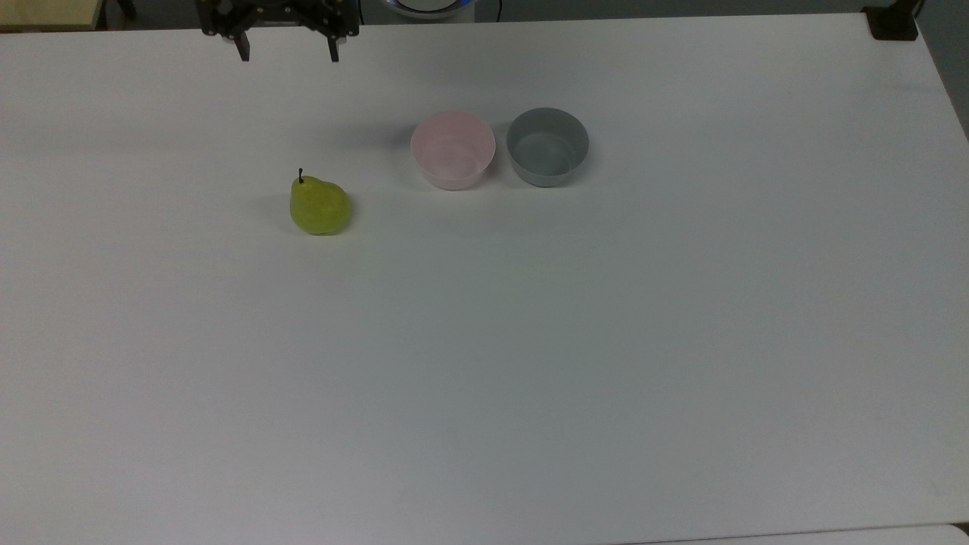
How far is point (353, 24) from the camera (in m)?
0.667
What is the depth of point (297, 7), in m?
0.639
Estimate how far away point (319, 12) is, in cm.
66.5
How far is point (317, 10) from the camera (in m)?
0.665
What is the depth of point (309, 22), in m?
0.654
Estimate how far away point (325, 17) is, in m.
0.684
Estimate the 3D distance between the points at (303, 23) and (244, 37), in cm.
8.7
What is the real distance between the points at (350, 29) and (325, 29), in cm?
2.4
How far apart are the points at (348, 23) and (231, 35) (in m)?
0.119
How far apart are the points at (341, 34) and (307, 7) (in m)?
0.049
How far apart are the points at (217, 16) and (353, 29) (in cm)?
13.4
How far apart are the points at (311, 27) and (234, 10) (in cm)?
7.8
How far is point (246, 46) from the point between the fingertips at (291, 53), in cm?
4.5
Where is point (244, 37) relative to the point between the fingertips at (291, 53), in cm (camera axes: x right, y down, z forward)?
-4.2, -1.0, -2.0
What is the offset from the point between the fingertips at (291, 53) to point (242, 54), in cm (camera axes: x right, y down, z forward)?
-4.5, 0.8, -1.8
